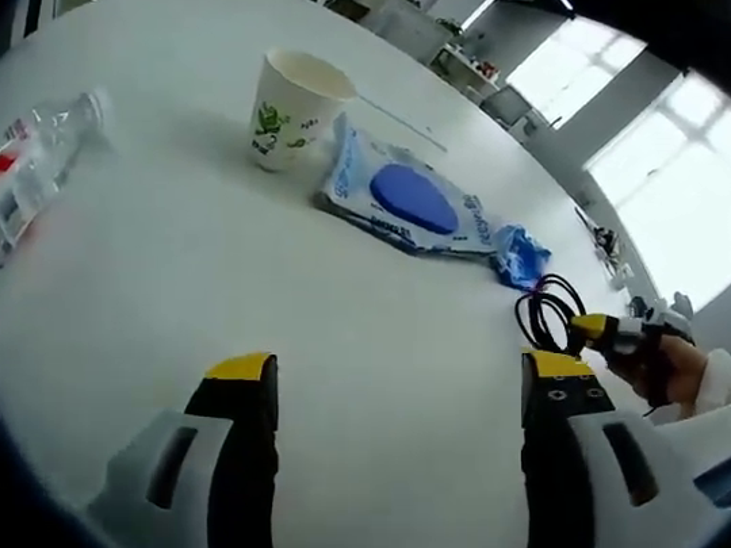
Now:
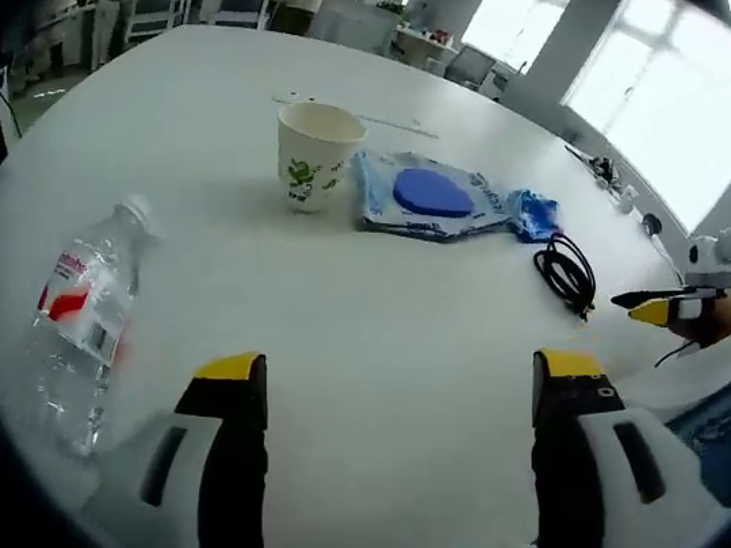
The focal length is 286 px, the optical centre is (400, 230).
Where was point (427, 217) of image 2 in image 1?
[398, 219]
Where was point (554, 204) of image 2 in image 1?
[547, 255]
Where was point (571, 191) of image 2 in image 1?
[568, 249]
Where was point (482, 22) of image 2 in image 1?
[531, 67]
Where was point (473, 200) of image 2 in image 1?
[459, 221]
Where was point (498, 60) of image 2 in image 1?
[535, 108]
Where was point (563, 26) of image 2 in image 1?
[607, 93]
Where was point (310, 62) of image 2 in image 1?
[345, 43]
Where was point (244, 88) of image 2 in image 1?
[267, 41]
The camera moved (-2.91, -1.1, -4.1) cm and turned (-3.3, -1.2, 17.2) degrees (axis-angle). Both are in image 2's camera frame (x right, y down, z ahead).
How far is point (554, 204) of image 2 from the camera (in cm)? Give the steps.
Same point in image 1: (547, 255)
Lens distortion: too large to triangulate
Estimated depth ≈ 43.2 cm
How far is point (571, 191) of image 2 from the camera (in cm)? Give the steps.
Same point in image 1: (568, 249)
Lens distortion: too large to triangulate
Estimated depth ≈ 67.9 cm
